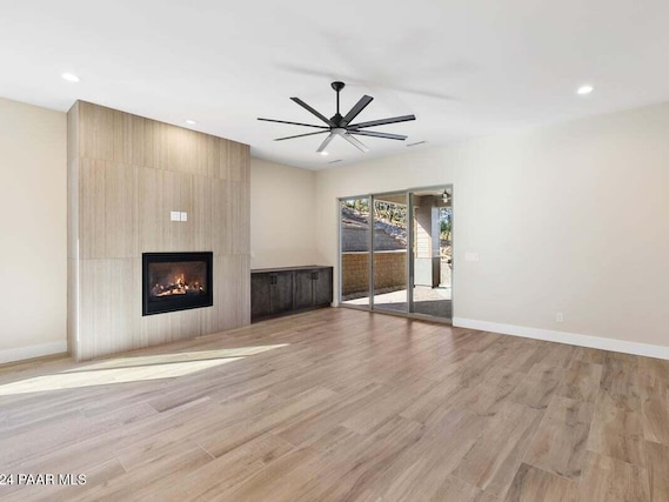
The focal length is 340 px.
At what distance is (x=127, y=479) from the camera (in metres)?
1.96

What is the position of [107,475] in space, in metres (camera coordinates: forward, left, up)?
(2.01, 1.32, -1.31)

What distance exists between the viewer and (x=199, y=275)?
5132 millimetres

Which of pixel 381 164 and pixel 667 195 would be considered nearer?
pixel 667 195

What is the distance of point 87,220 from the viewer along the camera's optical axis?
13.4 feet

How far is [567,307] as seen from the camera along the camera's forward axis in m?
4.45

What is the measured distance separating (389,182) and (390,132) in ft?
4.86

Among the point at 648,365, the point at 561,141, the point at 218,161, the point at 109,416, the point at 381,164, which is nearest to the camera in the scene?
the point at 109,416

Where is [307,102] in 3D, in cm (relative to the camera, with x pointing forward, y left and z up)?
(402, 31, 176)

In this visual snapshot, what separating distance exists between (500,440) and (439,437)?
0.41 m

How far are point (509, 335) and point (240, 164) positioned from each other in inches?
196

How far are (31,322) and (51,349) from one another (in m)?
0.41

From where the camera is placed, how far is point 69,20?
2596mm

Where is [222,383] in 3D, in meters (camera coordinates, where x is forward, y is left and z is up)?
(3.30, 1.07, -1.28)

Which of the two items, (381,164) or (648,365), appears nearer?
(648,365)

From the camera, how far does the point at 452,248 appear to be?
5614mm

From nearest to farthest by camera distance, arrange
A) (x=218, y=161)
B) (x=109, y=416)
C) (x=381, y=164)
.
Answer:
(x=109, y=416) → (x=218, y=161) → (x=381, y=164)

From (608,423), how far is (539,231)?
286 cm

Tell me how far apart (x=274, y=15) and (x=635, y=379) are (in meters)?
4.61

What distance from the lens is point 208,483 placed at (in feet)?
6.26

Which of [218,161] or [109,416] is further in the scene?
[218,161]

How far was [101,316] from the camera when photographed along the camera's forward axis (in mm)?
4190

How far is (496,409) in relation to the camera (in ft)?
8.79
